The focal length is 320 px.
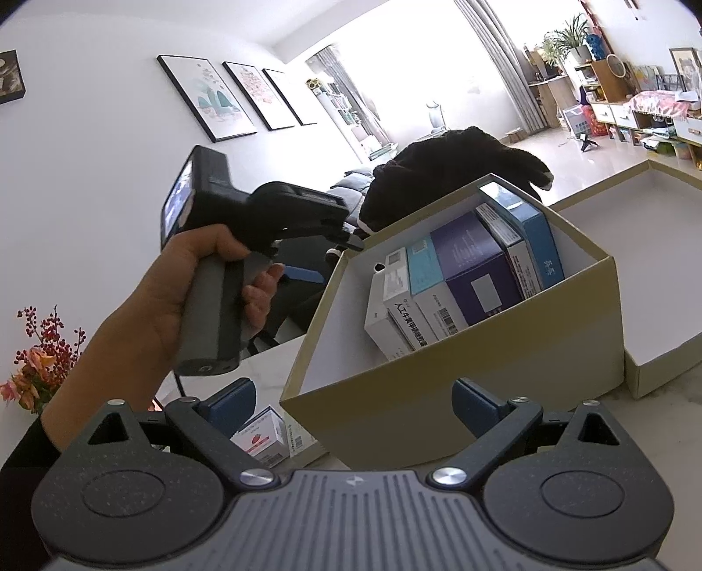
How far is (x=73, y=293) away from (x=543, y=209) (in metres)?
1.000

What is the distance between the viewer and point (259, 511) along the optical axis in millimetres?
47

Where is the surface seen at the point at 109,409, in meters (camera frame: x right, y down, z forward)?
(-0.069, 0.029, 0.069)

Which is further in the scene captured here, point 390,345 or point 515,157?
point 515,157

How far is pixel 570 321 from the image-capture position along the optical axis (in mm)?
159

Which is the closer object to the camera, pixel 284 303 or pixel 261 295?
pixel 261 295

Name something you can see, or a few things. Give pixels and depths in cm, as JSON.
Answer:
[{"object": "cardboard box", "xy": [460, 365], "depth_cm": 18.6}]

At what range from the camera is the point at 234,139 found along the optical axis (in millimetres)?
1572

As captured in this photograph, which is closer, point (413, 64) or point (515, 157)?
point (515, 157)

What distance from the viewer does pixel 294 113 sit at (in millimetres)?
2438

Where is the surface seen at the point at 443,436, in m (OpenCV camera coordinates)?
(0.065, 0.098, 0.225)

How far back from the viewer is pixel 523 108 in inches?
127.10

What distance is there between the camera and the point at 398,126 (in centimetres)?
384.9

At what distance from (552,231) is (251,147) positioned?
186.1cm

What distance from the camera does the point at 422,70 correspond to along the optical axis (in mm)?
3395

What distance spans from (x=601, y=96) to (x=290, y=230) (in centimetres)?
314.7

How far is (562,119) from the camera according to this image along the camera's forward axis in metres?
2.769

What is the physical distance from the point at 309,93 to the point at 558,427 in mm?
3847
